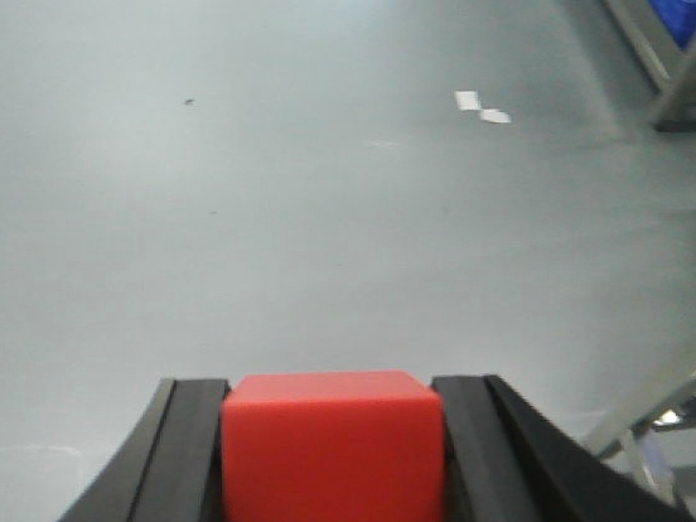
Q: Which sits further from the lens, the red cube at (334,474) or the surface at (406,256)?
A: the surface at (406,256)
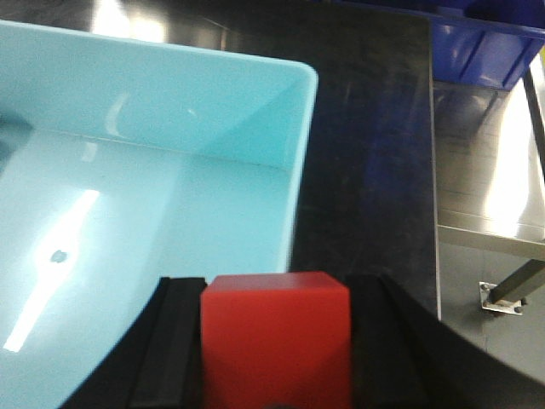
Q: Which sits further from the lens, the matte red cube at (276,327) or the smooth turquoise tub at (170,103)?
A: the smooth turquoise tub
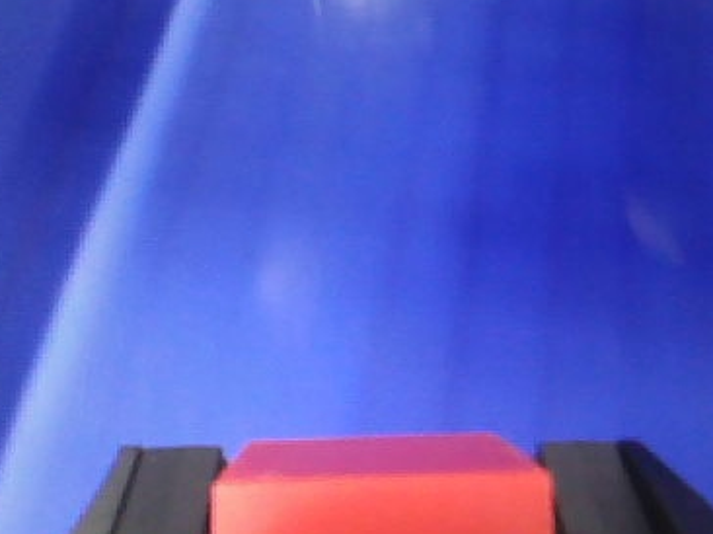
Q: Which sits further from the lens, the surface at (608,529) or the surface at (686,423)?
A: the surface at (686,423)
